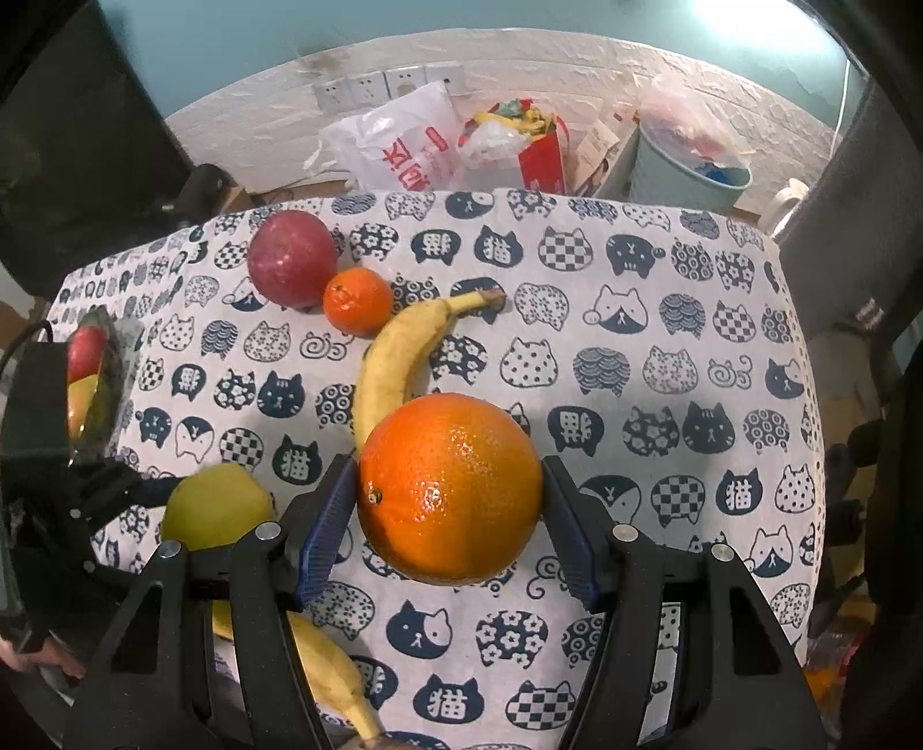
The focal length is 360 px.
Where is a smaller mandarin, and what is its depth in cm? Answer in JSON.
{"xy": [357, 295], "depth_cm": 22.0}
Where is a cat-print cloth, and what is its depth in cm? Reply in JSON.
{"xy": [645, 352], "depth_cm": 22.3}
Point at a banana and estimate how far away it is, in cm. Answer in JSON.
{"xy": [415, 332], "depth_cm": 22.4}
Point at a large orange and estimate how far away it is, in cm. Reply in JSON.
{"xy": [450, 475], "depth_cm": 9.3}
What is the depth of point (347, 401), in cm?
24.0
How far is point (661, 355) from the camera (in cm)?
21.9
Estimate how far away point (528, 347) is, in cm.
23.5
